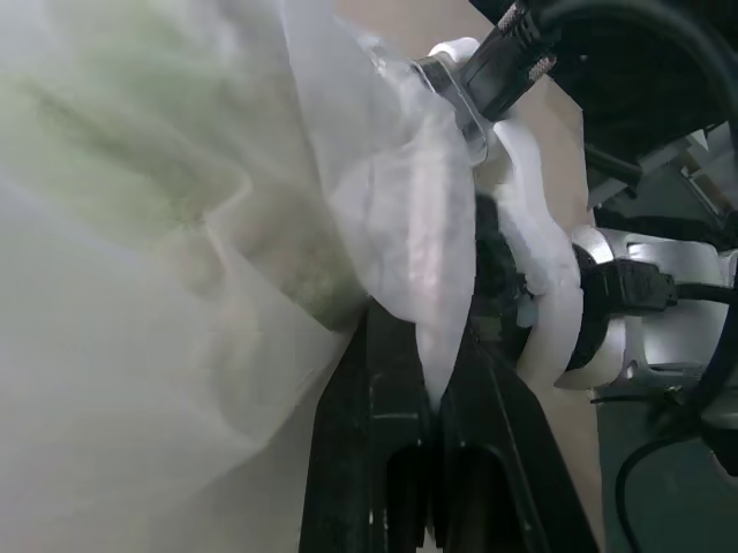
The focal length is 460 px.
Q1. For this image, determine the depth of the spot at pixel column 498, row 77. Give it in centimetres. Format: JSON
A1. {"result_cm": 10.9}

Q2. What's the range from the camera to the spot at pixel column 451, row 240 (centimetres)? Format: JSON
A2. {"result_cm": 7.0}

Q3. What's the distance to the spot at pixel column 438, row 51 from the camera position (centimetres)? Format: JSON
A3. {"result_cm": 10.5}

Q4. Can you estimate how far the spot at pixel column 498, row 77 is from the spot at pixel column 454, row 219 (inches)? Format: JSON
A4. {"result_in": 2.3}

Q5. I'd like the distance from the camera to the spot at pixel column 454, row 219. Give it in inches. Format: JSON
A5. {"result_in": 2.8}

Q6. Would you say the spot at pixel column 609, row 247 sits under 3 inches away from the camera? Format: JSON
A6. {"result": false}

